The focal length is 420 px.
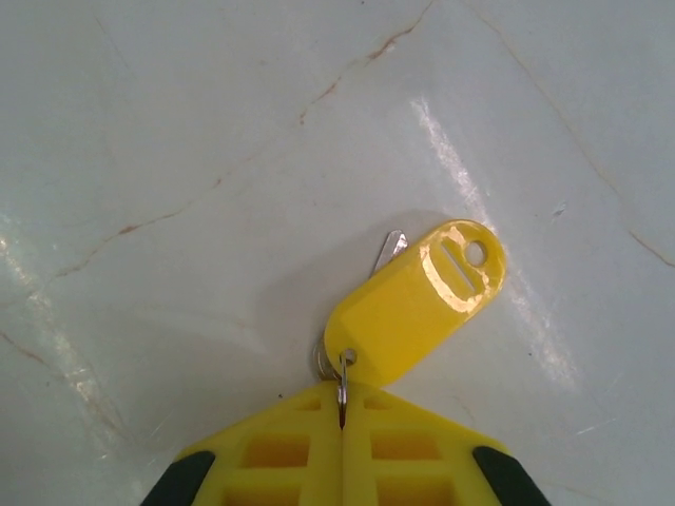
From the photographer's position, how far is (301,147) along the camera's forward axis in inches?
3.89

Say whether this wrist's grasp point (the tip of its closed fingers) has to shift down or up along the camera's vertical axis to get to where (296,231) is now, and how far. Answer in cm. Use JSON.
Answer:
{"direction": "up", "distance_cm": 4.0}

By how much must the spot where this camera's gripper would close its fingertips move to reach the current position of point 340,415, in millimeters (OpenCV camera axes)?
(-1, -5, -17)

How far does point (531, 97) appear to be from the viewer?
10.4 cm

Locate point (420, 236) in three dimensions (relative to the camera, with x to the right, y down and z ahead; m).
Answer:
(0.020, -0.004, 0.100)

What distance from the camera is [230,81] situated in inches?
3.87

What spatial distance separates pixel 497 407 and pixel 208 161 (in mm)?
90

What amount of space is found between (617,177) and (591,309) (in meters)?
0.04

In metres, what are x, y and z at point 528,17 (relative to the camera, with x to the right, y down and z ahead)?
(0.049, -0.060, 0.106)

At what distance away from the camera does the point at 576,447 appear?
0.329 feet

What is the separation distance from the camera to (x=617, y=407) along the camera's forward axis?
0.333 feet

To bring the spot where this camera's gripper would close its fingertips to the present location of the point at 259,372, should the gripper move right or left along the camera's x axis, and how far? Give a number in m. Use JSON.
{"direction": "left", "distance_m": 0.020}

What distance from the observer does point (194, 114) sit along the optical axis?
97 millimetres

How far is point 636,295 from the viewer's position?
10.4cm

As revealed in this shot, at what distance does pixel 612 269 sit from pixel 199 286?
101 mm

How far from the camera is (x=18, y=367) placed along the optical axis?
0.297ft

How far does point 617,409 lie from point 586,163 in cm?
6.2

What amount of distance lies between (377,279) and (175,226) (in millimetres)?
48

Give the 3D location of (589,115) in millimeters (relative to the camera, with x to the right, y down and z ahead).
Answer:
(64, -35, 105)

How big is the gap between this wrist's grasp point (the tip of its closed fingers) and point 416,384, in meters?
0.02

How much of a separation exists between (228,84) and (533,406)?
4.19 inches

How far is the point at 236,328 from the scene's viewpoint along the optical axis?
0.312 ft
